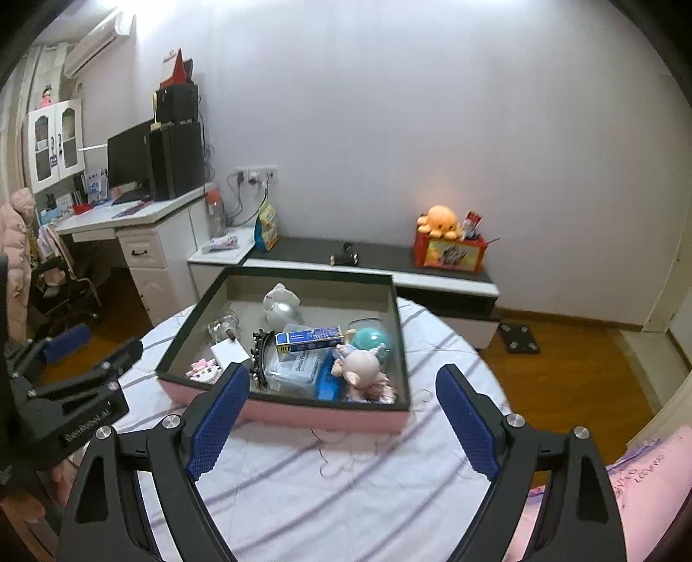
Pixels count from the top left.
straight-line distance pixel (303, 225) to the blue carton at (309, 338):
1.178 meters.
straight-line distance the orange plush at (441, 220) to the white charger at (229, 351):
1.047 meters.
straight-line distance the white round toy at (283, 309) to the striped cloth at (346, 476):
0.224 meters.
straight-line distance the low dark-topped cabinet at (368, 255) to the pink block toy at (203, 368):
1.070 meters.
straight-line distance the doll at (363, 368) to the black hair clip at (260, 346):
0.150 meters.
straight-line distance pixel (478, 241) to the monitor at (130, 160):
1.975 meters.
